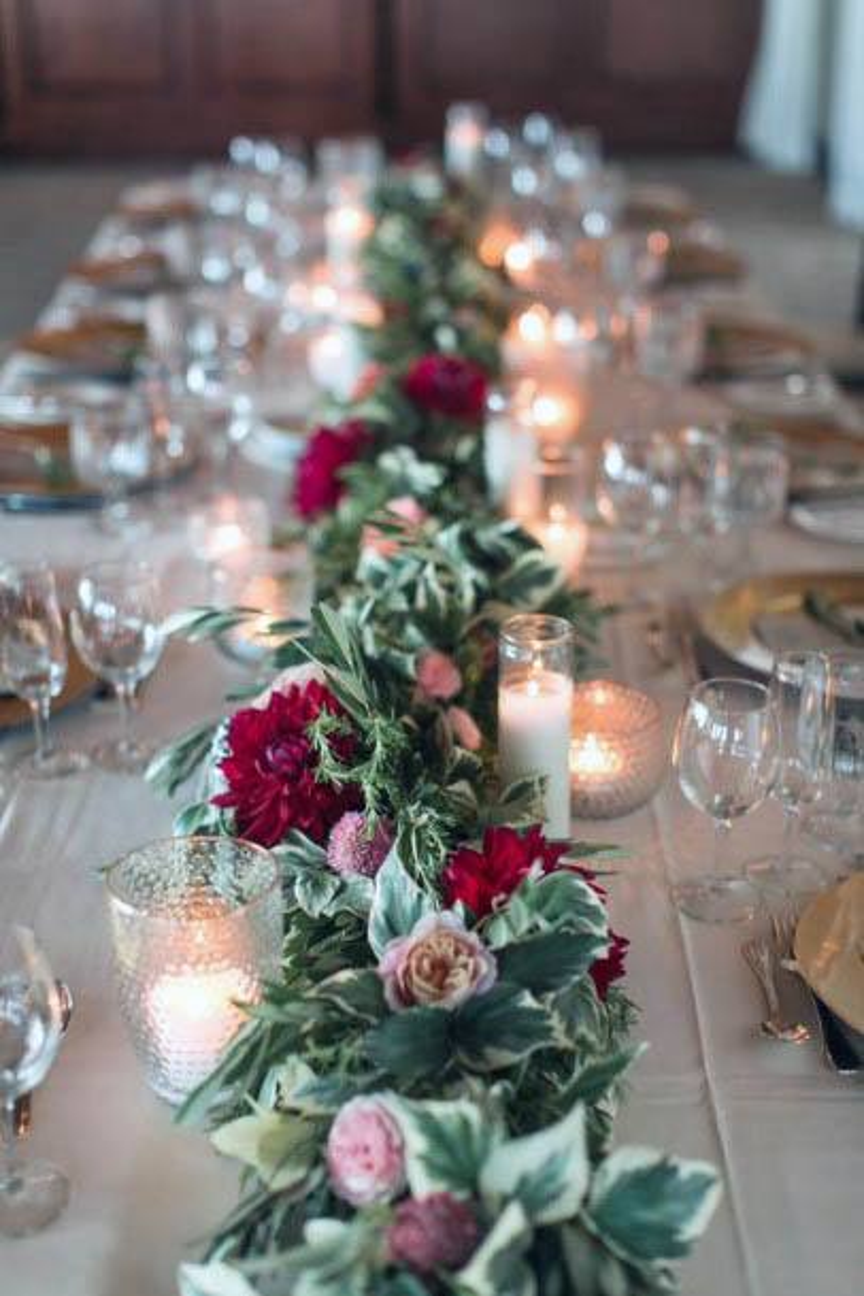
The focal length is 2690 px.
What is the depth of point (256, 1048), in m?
1.629
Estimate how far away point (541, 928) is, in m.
1.640
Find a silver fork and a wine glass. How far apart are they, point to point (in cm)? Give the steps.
Silver fork: at (771, 994), depth ≈ 185.9 cm
Wine glass: at (724, 784), depth ≈ 193.5 cm
Gap in the image plane ≈ 14.4 cm
Depth gap = 193.5 - 185.9 = 7.6 cm
Distance = √(gap in the image plane² + depth gap²) = √(14.4² + 7.6²) = 16.3 cm
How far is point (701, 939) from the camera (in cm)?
194.1
